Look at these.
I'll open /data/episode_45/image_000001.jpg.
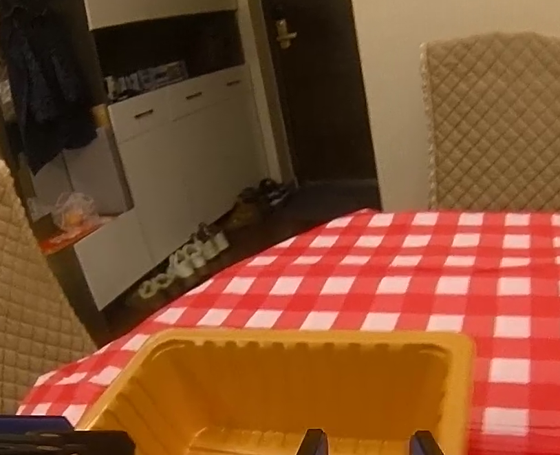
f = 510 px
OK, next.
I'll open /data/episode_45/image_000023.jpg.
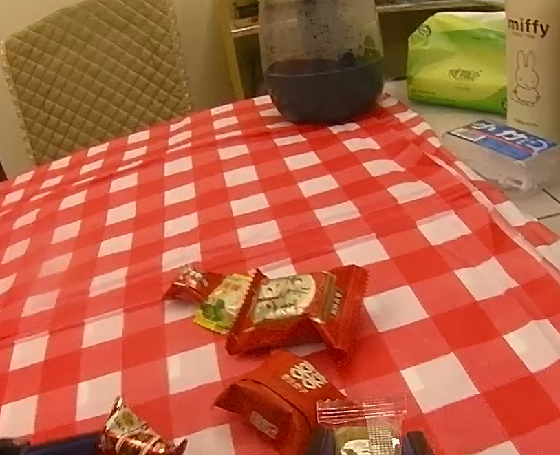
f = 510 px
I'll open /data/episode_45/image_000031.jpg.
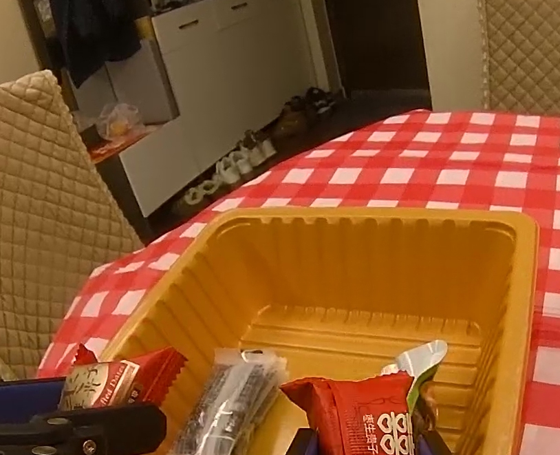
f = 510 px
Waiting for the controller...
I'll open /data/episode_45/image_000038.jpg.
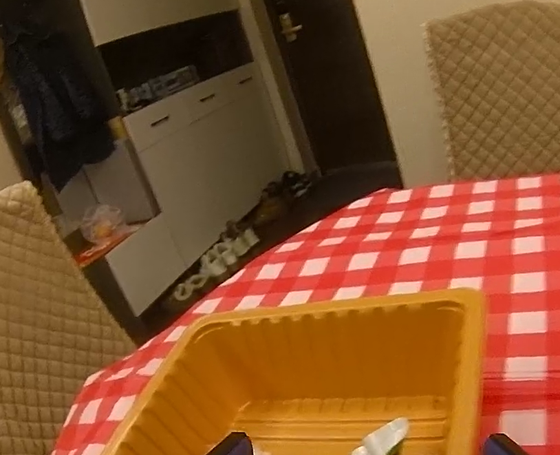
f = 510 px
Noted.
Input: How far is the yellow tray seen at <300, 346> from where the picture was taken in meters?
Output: 0.3 meters.
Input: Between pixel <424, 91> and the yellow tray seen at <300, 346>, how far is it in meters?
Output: 1.2 meters.
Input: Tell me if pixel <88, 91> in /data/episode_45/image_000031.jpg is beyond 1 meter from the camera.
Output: Yes.
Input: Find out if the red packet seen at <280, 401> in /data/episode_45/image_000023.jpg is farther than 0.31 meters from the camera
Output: No.
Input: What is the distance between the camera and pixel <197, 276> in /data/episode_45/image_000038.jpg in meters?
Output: 2.5 meters.
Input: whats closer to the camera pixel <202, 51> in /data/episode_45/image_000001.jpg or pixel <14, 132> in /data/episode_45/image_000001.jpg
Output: Pixel <14, 132> in /data/episode_45/image_000001.jpg.
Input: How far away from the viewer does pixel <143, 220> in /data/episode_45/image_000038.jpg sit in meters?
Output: 2.4 meters.
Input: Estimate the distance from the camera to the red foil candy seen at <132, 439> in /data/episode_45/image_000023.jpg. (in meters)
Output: 0.2 meters.
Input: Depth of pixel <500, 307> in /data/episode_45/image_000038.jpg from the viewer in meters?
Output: 0.4 meters.
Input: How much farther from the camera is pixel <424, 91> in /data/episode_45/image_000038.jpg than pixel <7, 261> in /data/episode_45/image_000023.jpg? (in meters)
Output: 1.0 meters.
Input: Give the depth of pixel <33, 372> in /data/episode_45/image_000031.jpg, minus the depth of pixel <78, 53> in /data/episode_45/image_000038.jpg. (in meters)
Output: -1.4 meters.
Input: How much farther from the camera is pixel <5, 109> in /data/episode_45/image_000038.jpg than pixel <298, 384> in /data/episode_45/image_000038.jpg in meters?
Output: 1.7 meters.
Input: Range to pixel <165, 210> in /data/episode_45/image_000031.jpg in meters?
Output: 2.4 meters.
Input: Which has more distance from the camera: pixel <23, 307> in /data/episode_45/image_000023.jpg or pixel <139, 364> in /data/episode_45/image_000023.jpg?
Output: Pixel <23, 307> in /data/episode_45/image_000023.jpg.
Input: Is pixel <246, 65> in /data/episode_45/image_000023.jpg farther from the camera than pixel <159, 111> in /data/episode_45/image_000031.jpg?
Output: No.
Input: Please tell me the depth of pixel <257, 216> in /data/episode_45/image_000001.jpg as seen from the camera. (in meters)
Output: 3.0 meters.
